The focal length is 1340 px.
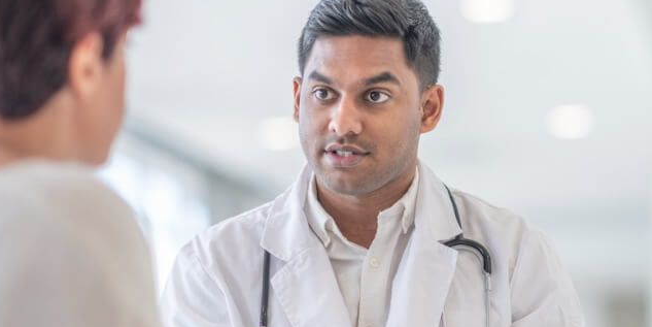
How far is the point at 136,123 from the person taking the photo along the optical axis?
12.0m

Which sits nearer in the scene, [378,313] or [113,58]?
[113,58]

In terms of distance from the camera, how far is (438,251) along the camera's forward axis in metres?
2.20

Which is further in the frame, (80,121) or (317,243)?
(317,243)

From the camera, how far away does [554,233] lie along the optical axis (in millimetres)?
18885

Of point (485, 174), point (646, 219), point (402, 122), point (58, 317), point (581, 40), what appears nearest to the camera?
point (58, 317)

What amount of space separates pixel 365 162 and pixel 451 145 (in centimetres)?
1090

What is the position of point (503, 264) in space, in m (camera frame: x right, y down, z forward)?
(0.29, 0.17, 2.19)

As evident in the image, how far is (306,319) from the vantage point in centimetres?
212

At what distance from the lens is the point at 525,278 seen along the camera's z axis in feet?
7.21

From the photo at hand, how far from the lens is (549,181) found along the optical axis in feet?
50.1

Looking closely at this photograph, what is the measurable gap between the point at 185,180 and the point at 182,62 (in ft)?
12.8

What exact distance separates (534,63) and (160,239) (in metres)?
4.66

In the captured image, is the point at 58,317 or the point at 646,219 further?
the point at 646,219

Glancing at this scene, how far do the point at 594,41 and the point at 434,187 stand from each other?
24.2 ft

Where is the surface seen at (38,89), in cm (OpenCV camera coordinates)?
(-28, -7, 133)

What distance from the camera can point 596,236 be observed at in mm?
19392

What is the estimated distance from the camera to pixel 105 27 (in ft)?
4.53

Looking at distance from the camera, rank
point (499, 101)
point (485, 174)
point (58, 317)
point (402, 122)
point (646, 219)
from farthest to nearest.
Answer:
point (646, 219) → point (485, 174) → point (499, 101) → point (402, 122) → point (58, 317)

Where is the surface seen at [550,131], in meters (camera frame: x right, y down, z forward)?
(2.11, -0.30, 12.49)

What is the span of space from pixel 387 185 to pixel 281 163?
11.7 m

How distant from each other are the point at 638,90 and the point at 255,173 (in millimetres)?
5005

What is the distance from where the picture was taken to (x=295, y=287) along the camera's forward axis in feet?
7.08
